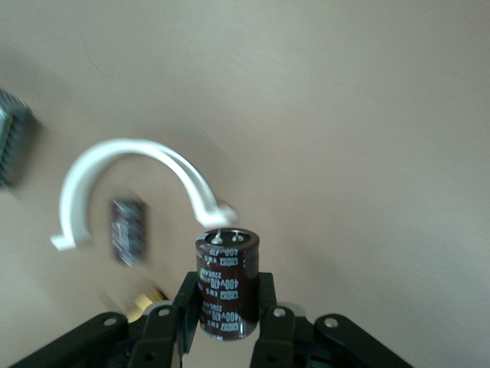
how long the dark brown cylindrical capacitor located at 227,251 is?
A. 9 inches B. 18 inches C. 4 inches D. 2 inches
Answer: D. 2 inches
Figure out whether the white curved bracket or the dark brown cylindrical capacitor located at 227,251 is nearer the camera.
A. the white curved bracket B. the dark brown cylindrical capacitor
Answer: B. the dark brown cylindrical capacitor
Across, is the dark brown cylindrical capacitor located at 227,251 bigger than 3 inches?
A. No B. Yes
Answer: A. No
